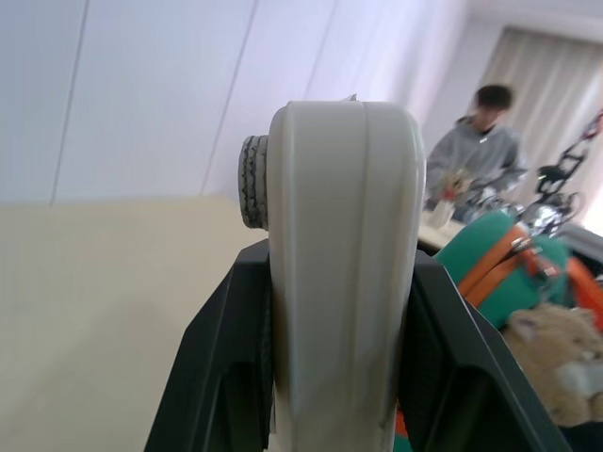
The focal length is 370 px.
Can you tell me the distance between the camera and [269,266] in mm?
72

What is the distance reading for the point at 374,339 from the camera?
6.9cm

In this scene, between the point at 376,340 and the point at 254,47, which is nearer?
the point at 376,340

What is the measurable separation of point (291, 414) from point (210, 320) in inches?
1.14

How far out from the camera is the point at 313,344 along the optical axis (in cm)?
6.9

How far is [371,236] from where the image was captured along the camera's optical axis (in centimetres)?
6.6

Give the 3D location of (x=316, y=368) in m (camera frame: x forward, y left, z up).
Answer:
(0.071, -0.003, -0.027)

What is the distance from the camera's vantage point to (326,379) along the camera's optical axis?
0.233 feet

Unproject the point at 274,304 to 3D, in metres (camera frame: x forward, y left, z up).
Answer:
(0.070, 0.005, -0.015)

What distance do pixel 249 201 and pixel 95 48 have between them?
0.647 metres

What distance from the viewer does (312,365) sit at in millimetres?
70

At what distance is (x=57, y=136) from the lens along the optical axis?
0.589 m

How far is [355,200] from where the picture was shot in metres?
0.066

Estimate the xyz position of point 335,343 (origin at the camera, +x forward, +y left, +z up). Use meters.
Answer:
(0.069, -0.006, -0.022)

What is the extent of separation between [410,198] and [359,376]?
0.035m

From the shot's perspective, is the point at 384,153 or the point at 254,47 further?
the point at 254,47

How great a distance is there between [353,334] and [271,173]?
0.033 meters

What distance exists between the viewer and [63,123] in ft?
1.924
